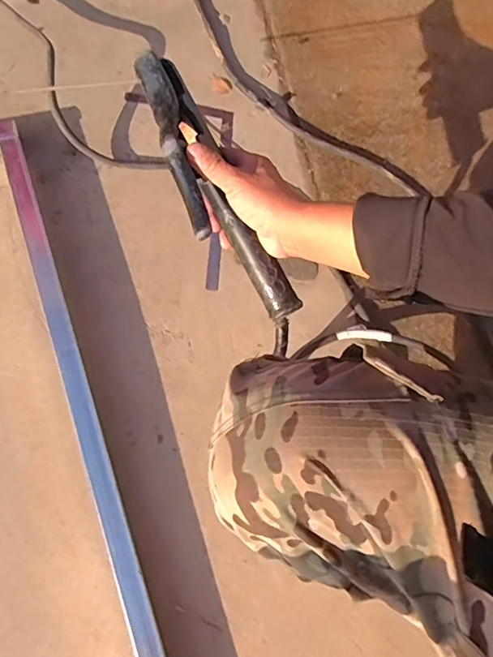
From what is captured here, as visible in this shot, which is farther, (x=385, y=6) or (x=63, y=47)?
(x=385, y=6)

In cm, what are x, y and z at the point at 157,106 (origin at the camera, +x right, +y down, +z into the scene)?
(-8.4, -21.1, 46.7)

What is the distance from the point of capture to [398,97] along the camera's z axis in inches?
36.29

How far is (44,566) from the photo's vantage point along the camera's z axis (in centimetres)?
59.1

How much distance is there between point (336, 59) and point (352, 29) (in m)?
0.088

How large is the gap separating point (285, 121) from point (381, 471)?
2.264 feet

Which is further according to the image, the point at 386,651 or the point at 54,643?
the point at 386,651

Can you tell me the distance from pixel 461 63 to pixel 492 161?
220 mm

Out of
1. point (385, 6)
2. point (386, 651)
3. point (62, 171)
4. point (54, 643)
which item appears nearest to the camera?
point (54, 643)

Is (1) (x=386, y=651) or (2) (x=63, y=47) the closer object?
(1) (x=386, y=651)

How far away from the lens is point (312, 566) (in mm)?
343

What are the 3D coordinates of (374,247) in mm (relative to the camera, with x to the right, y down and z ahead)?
(107, -68, 413)

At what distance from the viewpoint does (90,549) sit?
0.604m

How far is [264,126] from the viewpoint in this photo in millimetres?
840

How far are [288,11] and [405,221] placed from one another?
721mm

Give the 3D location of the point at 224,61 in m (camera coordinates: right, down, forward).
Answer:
(-0.039, -0.464, 0.853)

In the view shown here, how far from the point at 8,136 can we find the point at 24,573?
1.916 feet

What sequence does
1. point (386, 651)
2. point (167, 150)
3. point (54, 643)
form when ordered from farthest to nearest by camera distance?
point (386, 651), point (54, 643), point (167, 150)

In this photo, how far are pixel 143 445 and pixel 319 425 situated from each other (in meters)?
0.379

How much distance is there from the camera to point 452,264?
0.386 meters

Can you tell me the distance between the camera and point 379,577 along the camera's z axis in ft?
1.138

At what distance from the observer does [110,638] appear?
57.5cm

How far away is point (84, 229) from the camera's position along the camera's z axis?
0.727m
